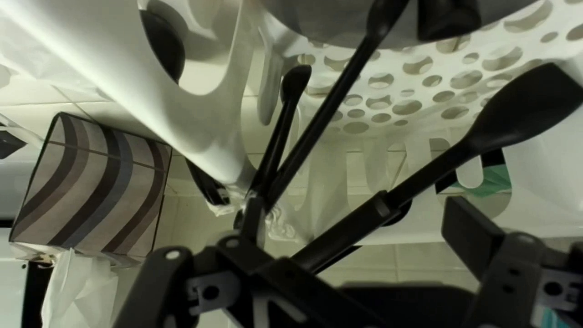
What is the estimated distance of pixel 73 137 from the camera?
32.9cm

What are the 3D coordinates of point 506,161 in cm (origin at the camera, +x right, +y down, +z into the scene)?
(18.5, -0.4, 29.0)

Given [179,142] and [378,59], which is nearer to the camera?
[179,142]

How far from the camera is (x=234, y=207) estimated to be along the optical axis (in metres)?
0.192

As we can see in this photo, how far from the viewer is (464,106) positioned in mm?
287

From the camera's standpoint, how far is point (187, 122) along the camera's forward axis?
13.8 centimetres

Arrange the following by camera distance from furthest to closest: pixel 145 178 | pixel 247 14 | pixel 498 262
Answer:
pixel 145 178 → pixel 247 14 → pixel 498 262

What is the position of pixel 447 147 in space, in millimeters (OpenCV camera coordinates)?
(145, -17, 314)

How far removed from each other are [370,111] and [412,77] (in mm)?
50

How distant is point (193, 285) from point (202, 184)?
0.081 m

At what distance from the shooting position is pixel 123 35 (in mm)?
105

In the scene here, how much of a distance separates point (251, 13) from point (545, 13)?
0.177 metres

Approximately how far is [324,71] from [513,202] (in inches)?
7.51

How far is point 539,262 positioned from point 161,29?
0.230 metres

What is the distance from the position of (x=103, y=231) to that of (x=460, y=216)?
1.006 ft

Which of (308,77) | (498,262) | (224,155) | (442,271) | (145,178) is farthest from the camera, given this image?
(442,271)

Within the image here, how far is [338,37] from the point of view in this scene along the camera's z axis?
0.180 metres

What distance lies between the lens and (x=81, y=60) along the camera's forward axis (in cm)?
10.1

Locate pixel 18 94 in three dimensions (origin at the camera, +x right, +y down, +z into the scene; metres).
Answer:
(-0.255, -0.066, 0.310)

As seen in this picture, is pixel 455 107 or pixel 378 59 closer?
pixel 378 59

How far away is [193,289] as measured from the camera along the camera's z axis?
0.111 m

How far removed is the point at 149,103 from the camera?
122mm

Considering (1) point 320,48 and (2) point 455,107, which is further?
(2) point 455,107
